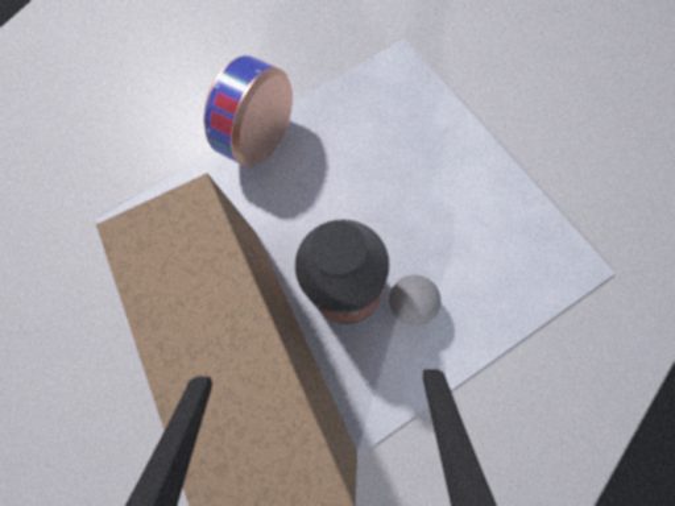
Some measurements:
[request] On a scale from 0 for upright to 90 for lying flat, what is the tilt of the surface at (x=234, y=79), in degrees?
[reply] ~89°
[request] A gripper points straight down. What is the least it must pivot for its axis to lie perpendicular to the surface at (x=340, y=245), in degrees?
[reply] ~0°
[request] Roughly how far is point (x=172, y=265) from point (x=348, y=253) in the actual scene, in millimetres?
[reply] ~100 millimetres
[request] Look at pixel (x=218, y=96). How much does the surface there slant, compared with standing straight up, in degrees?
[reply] ~66°
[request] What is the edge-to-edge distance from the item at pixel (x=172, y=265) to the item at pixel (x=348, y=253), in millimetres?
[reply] ~19 millimetres
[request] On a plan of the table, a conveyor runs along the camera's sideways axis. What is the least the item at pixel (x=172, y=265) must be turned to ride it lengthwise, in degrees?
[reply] ~64°
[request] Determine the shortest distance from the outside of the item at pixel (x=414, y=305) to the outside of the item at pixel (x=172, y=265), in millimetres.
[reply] ~71 millimetres
